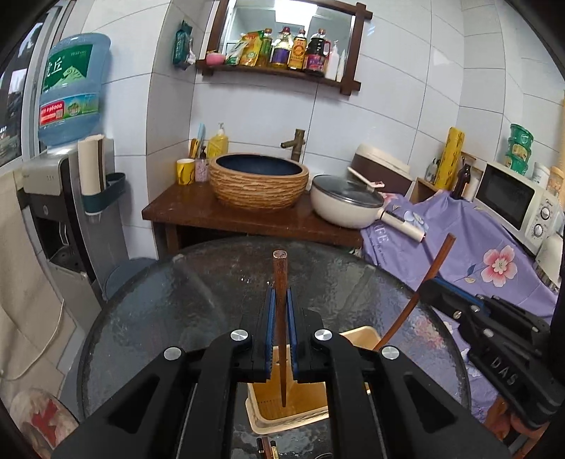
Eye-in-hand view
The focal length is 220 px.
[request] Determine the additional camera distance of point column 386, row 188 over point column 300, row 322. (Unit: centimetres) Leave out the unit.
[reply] 76.8
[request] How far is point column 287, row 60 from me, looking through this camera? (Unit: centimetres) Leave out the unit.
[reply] 71.1
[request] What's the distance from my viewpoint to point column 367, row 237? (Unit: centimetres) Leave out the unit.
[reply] 74.6
